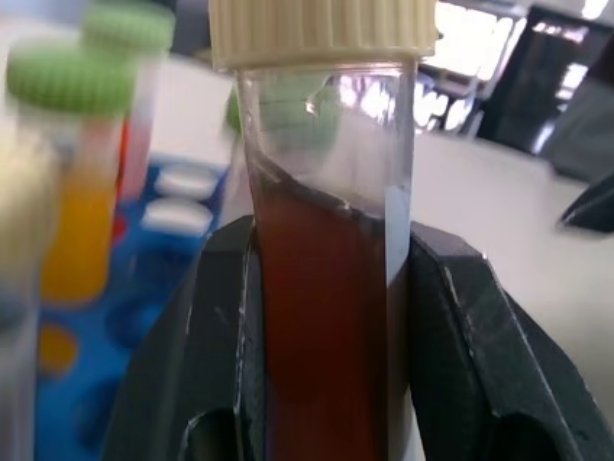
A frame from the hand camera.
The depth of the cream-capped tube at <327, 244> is 0.079 meters.
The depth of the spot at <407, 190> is 0.082 meters.
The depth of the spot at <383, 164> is 0.078 meters.
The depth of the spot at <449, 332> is 0.069 meters.
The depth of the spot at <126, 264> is 0.211 meters.
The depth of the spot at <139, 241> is 0.226 meters.
